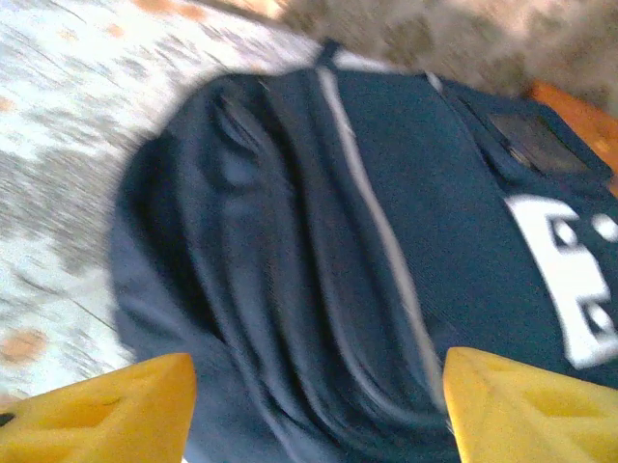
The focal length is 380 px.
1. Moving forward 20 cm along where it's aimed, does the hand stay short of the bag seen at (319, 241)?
No.
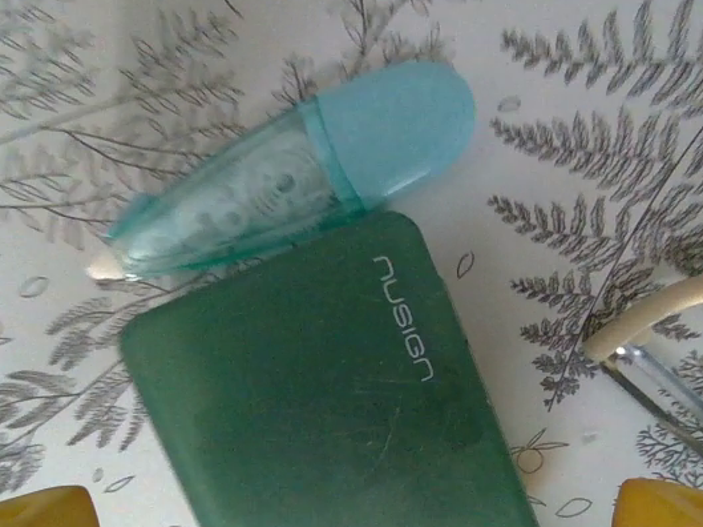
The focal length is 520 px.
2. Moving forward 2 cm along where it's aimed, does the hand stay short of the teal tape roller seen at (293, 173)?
Yes.
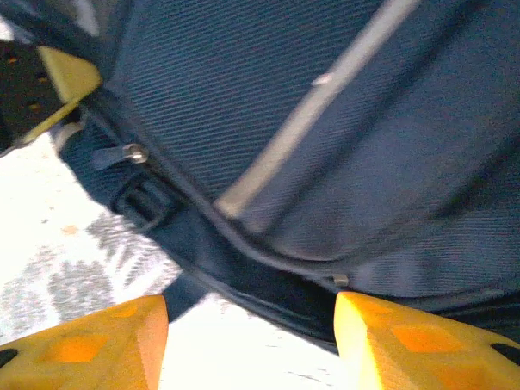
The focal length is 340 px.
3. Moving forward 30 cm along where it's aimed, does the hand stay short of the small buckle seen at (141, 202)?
No.
